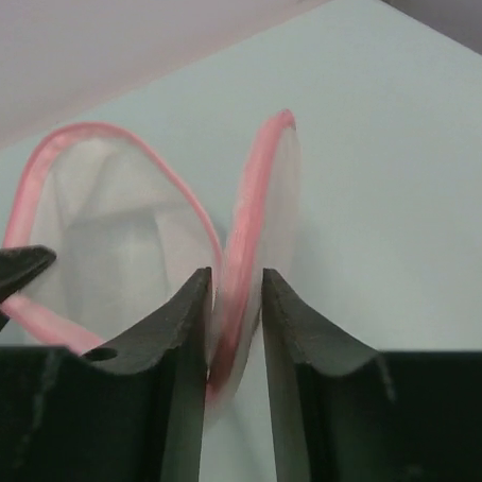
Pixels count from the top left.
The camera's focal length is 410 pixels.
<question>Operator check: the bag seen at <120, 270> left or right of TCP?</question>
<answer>left</answer>
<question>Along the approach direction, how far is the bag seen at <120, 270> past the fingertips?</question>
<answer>10.9 centimeters</answer>
